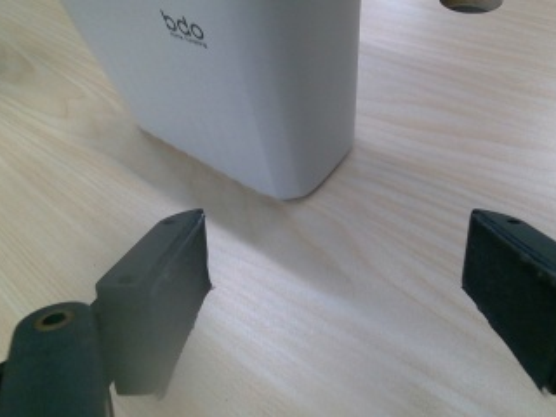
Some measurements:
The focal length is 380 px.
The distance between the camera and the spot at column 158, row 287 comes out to 71 mm.
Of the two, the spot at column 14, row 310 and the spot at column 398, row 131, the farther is the spot at column 398, row 131.
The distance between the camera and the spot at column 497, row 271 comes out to 80 mm.
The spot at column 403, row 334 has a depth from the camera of 153 mm.
